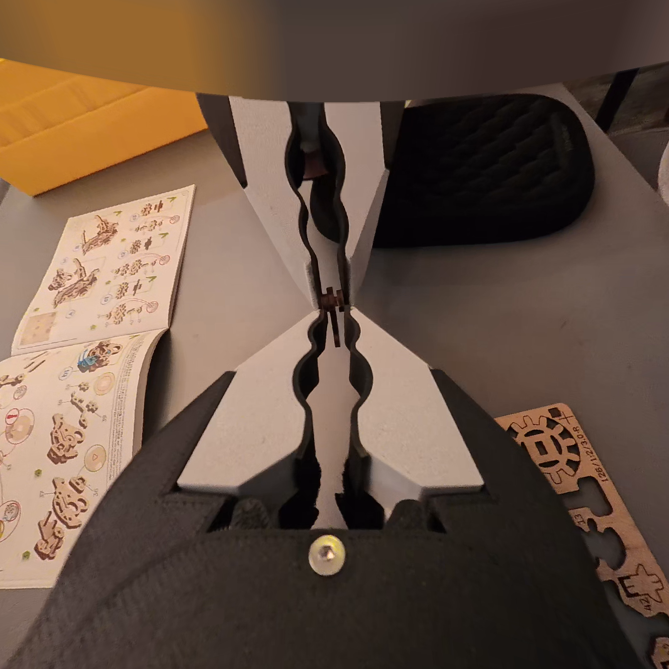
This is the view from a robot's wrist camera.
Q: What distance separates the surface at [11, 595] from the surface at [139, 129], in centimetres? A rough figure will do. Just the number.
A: 38
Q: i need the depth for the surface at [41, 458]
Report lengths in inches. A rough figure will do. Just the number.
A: 8
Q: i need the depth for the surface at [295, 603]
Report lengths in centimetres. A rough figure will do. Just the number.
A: 4
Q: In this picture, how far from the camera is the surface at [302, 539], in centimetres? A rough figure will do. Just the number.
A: 5
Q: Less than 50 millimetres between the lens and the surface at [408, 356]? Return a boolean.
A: False
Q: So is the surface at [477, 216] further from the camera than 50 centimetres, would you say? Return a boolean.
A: False
